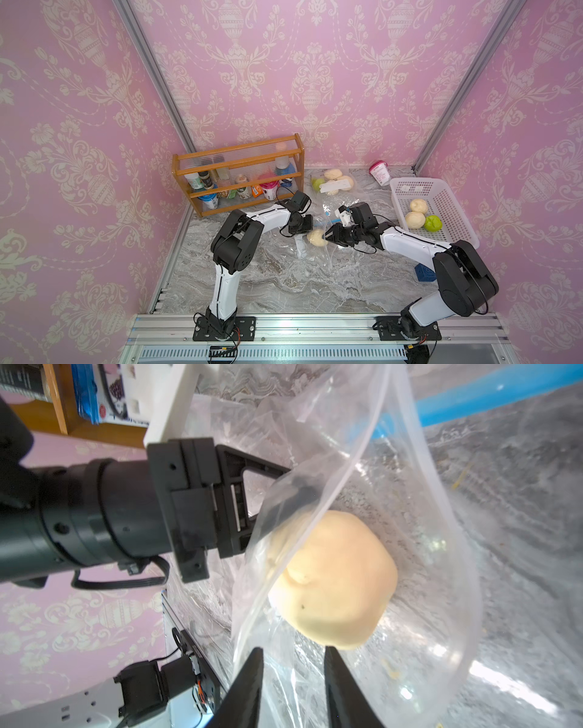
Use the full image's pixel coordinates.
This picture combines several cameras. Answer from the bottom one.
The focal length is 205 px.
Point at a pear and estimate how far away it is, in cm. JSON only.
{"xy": [331, 578], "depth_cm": 11.1}
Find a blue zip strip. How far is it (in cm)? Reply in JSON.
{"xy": [491, 392], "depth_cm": 9.5}
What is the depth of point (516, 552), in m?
0.095
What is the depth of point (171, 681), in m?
0.396
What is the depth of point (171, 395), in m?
0.104
